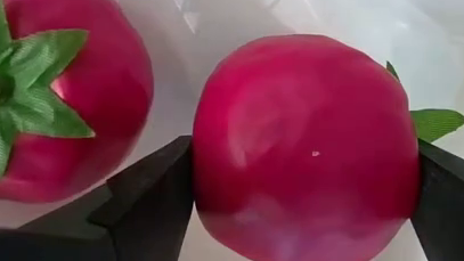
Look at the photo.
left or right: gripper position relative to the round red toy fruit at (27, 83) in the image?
Right
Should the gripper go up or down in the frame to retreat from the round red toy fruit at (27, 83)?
Down
